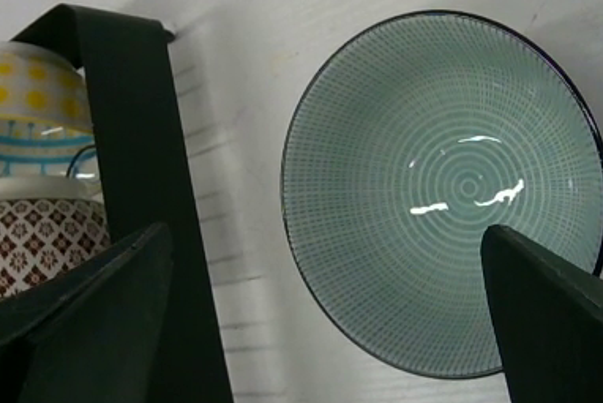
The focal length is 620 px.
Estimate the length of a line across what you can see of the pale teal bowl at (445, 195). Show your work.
True span ≈ 10.9 cm
Edge pixels: (322, 307), (561, 67)
Apparent span = √((561 − 322)² + (307 − 67)²) = 339 px
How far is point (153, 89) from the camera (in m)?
0.300
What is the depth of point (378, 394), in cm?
27.1
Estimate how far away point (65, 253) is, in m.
0.279
